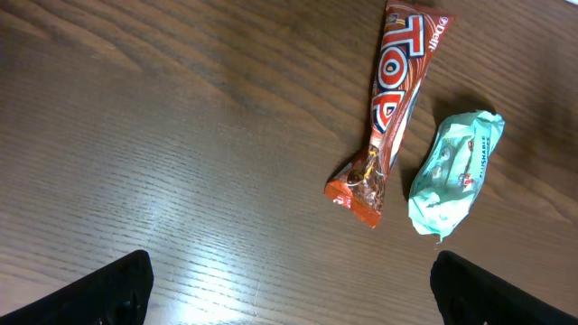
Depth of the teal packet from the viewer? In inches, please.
9.6
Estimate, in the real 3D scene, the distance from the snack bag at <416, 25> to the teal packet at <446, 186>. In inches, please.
5.1
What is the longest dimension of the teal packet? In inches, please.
4.5
